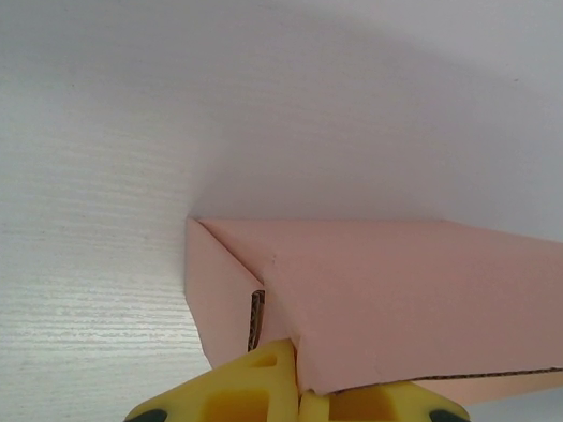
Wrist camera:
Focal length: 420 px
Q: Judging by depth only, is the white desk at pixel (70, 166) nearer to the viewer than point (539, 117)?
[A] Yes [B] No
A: A
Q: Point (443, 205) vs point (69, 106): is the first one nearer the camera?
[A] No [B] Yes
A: A
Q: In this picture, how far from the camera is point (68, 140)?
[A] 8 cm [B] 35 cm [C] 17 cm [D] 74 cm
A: C
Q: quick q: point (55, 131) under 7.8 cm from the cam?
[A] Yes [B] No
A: B
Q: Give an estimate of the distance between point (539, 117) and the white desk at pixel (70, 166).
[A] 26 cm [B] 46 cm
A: A
